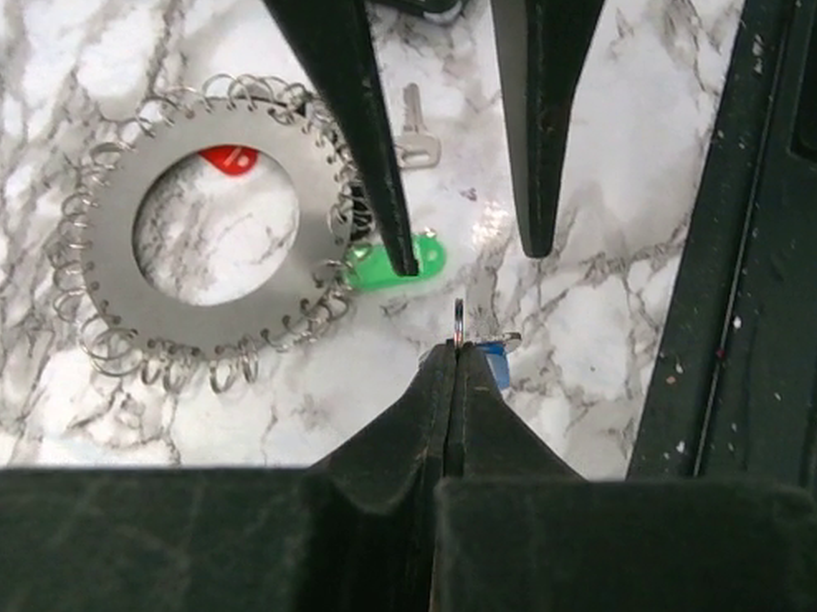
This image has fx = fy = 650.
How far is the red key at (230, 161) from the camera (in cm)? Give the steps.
Physical span ≈ 2.5 cm
Opposite edges: (209, 161), (255, 161)
Span in the image = 255 - 209 = 46 px
Depth = focal length × physical span / span in the image = 650 × 2.5 / 46 = 35.3 cm
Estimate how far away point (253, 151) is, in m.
0.34
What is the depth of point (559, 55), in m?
0.11
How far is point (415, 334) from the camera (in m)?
0.30
